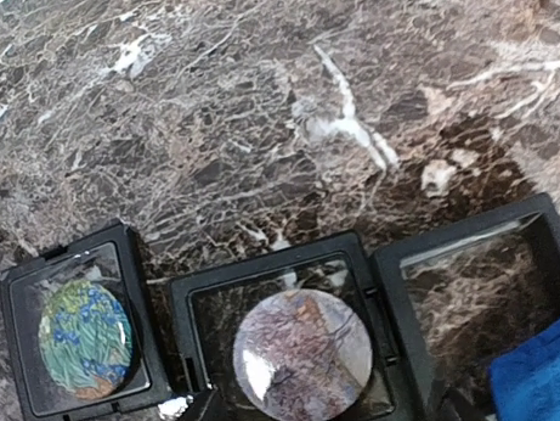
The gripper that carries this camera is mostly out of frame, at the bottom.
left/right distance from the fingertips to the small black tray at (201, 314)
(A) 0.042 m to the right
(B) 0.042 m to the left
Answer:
(B)
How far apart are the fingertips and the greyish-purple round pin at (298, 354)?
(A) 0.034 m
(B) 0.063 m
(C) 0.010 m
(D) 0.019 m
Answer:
(A)
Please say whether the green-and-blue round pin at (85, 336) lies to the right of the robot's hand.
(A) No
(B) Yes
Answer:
(A)
